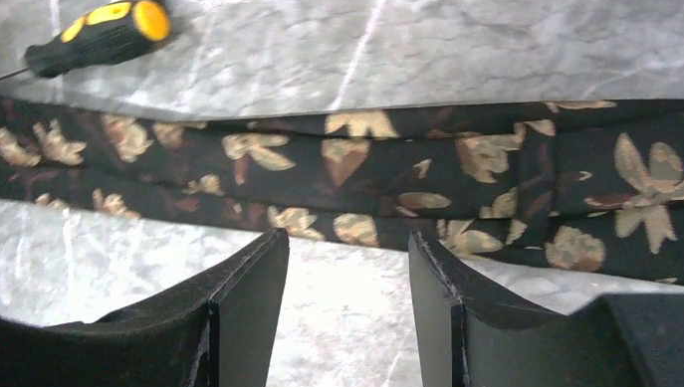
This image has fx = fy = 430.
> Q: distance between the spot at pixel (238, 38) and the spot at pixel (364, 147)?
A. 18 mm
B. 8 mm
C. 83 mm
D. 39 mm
C
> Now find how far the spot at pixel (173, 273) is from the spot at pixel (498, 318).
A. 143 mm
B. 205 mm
B
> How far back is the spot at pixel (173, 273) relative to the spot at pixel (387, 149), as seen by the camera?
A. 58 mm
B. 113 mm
A
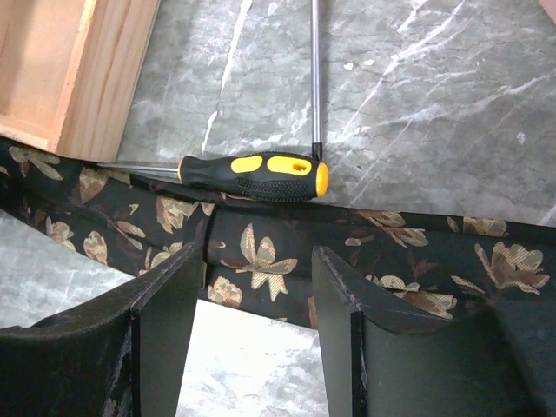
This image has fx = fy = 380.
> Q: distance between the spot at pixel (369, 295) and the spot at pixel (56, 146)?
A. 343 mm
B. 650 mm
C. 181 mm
C
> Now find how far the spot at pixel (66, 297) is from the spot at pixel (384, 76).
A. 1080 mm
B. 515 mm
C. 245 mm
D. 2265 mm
C
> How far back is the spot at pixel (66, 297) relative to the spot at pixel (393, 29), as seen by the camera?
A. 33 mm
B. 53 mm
B
